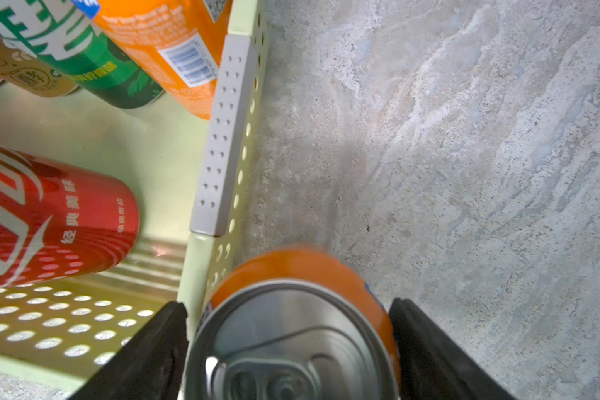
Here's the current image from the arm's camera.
Do we move right or left to line up with the basket at (224,137)? Answer in a sentence.
The side of the gripper that the basket at (224,137) is on is the left.
how far sideways is the orange can at (292,361) from the tool tip
Measure in metres. Answer in a sentence.
The left/right displacement of the orange can at (292,361) relative to the tool tip is 0.002 m right.
Ignoring left-right and up-down, how far ahead of the fingers along the gripper's axis is the basket at (224,137)? Measure in metres. Answer in a sentence.
Moving straight along its axis, the tool tip reaches the level of the basket at (224,137) after 0.054 m.
I'd like the distance from the camera to the orange can at (292,361). Measure in metres. Answer in a sentence.
From the viewpoint of this photo, the orange can at (292,361) is 0.067 m away.
Up or down relative to the camera picture to get the arm pointing at the basket at (224,137)? Answer in a sentence.
Per the wrist feed, pointing the jaws at the basket at (224,137) needs a move up.
